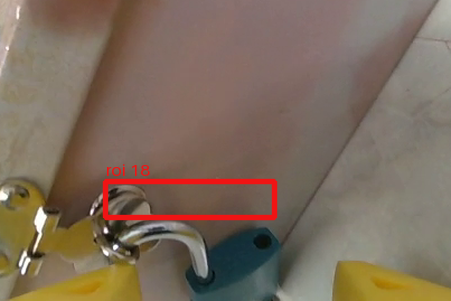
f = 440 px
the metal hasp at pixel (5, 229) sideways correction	4 cm left
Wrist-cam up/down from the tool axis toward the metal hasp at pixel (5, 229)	up
